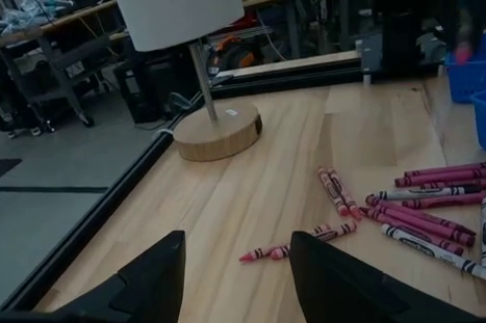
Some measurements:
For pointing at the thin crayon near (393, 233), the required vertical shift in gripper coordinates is down.
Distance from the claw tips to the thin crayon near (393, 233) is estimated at 23.8 centimeters.
